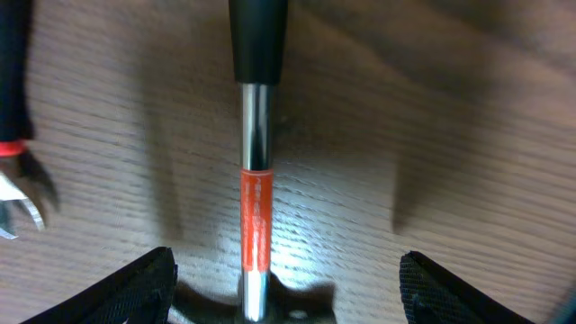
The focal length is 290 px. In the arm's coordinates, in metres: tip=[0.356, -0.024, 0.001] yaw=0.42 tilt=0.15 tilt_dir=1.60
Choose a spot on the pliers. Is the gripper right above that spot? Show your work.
Pliers: at (27, 184)
Going straight down, the gripper lands at: (285, 245)
Offset right in the image: about -0.082 m
Offset up in the image: about 0.026 m
Image right, in the arm's axes = (cos(yaw), sin(yaw)) = (cos(0.42), sin(0.42)) = (0.913, 0.408)
Image up, in the arm's axes = (-sin(yaw), cos(yaw)) = (-0.408, 0.913)
Move = offset right * image right + offset up * image up = -0.082 * (0.913, 0.408) + 0.026 * (-0.408, 0.913) = (-0.085, -0.010) m
Goal = tip + move = (0.356, -0.024) + (-0.085, -0.010) = (0.271, -0.034) m
Distance to move = sqrt((-0.085)^2 + (-0.010)^2) = 0.086 m
Lined up (within 0.02 m)? 0.086 >= 0.02, so no
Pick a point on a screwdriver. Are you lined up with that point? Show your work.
Screwdriver: at (256, 14)
Going straight down, the gripper lands at: (285, 245)
Offset right in the image: about -0.008 m
Offset up in the image: about 0.073 m
Image right, in the arm's axes = (cos(yaw), sin(yaw)) = (cos(0.42), sin(0.42)) = (0.913, 0.408)
Image up, in the arm's axes = (-sin(yaw), cos(yaw)) = (-0.408, 0.913)
Move = offset right * image right + offset up * image up = -0.008 * (0.913, 0.408) + 0.073 * (-0.408, 0.913) = (-0.037, 0.063) m
Goal = tip + move = (0.356, -0.024) + (-0.037, 0.063) = (0.319, 0.039) m
Distance to move = sqrt((-0.037)^2 + 0.063^2) = 0.073 m
Lined up (within 0.02 m)? 0.073 >= 0.02, so no
